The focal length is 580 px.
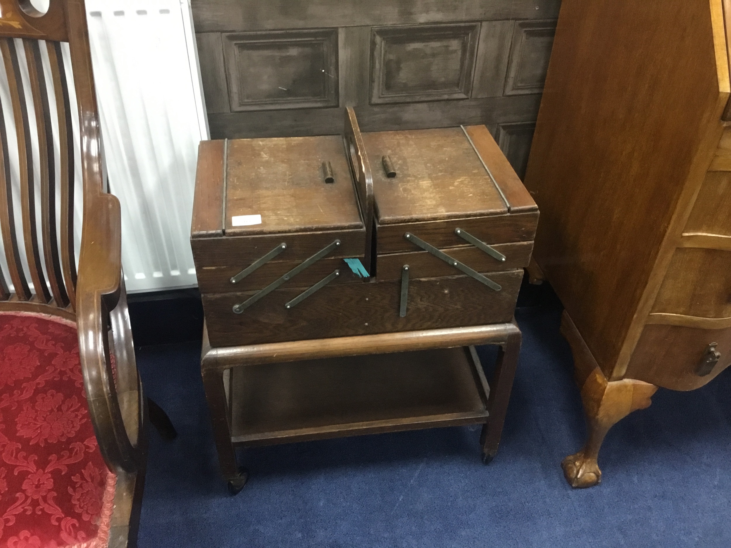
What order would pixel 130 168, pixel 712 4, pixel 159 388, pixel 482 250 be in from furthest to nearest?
pixel 159 388
pixel 130 168
pixel 482 250
pixel 712 4

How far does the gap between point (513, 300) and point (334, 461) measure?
57 cm

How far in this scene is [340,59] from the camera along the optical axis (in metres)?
1.16

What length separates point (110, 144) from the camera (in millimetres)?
1117

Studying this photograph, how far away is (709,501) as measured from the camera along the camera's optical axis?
123 centimetres

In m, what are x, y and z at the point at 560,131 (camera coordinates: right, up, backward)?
(0.40, 0.29, -1.19)

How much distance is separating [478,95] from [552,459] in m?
0.82

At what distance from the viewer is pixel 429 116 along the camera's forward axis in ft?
4.17

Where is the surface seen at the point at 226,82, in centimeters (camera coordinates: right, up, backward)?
(-27, 38, -115)

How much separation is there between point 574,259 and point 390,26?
59 centimetres

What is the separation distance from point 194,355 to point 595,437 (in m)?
0.97

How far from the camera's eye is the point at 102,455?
2.46 ft

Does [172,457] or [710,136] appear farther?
[172,457]

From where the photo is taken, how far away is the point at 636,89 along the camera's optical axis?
93 cm

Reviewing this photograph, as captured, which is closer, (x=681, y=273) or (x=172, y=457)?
(x=681, y=273)

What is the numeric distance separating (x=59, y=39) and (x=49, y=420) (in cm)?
56

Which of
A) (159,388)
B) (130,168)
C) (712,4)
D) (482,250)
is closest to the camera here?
(712,4)

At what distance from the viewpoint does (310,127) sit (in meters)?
1.24

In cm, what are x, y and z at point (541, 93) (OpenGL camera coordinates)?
(39, 40, -129)

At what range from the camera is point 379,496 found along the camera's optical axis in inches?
48.3

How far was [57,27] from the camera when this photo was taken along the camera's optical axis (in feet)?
2.81

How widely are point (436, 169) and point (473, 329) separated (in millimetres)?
284
